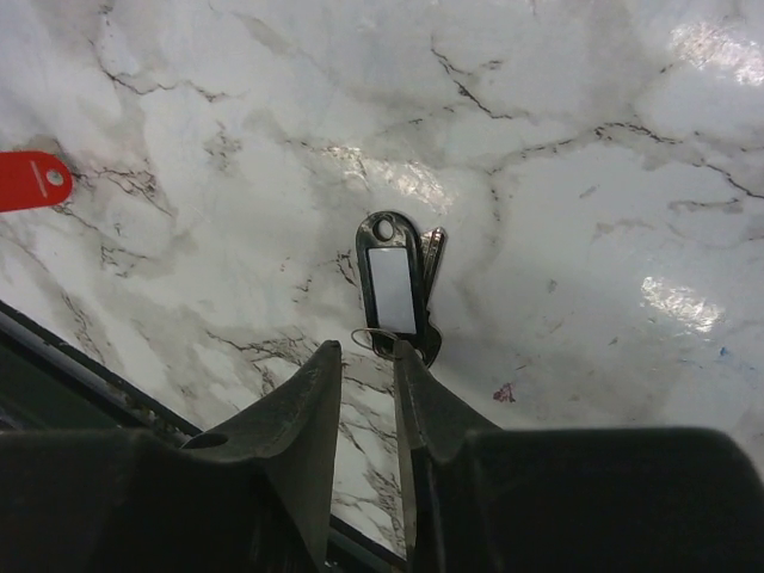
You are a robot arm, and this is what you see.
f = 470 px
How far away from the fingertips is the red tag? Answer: 15.0 cm
